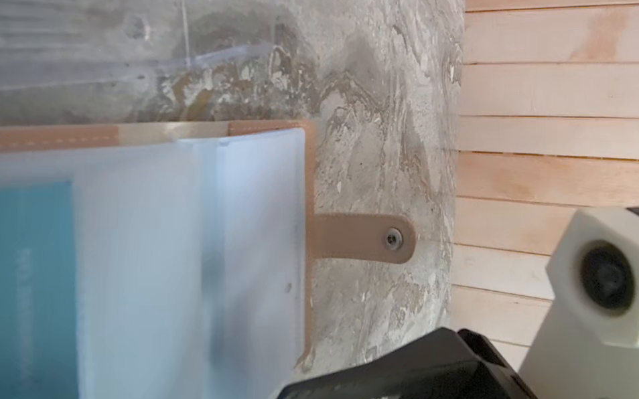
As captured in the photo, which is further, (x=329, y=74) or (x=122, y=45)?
(x=329, y=74)

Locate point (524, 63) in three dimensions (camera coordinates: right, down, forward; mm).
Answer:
(279, -173, 577)

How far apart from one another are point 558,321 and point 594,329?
0.79 inches

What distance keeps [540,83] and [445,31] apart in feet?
0.730

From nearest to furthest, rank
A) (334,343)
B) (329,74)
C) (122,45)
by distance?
(122,45) → (329,74) → (334,343)

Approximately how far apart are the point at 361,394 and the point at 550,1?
1.857 feet

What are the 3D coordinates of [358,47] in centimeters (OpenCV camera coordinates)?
(2.3, -8.0, 24.8)

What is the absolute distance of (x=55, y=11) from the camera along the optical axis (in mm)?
102

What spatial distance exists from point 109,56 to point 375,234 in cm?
13.0

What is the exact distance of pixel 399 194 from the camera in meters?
0.345

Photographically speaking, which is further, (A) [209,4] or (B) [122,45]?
(A) [209,4]

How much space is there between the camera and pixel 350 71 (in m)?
0.242

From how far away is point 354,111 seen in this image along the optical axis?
25.3cm

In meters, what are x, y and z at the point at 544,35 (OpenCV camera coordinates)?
(0.298, -0.204, 0.557)

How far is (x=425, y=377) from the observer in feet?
0.534

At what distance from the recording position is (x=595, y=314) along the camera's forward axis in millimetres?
131

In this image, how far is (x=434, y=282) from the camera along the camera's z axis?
0.496 meters

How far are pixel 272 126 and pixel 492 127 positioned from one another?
518 mm

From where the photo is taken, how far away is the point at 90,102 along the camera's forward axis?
0.368 ft

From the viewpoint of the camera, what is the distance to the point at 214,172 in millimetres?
139

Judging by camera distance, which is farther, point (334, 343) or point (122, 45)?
point (334, 343)

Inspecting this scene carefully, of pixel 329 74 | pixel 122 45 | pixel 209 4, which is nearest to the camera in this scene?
pixel 122 45

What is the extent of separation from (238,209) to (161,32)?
55 millimetres
